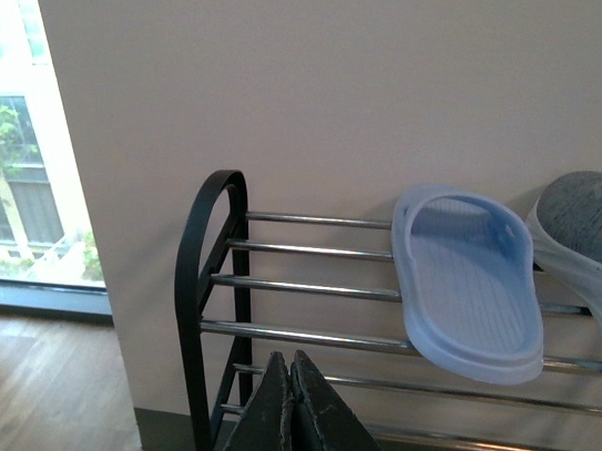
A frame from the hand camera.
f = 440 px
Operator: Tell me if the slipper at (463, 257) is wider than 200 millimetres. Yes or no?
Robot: no
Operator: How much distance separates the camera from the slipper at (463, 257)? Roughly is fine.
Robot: 35 centimetres
